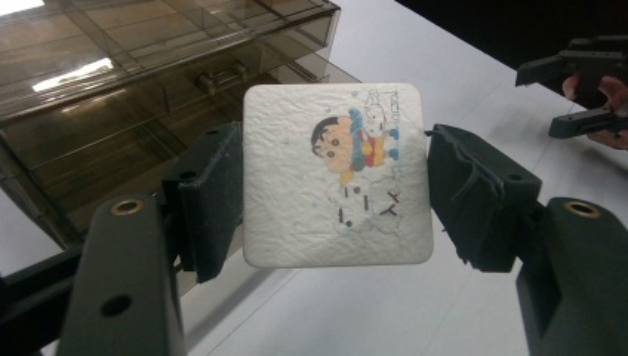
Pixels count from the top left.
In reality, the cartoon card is 0.061 meters wide.
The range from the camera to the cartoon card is 0.105 meters.
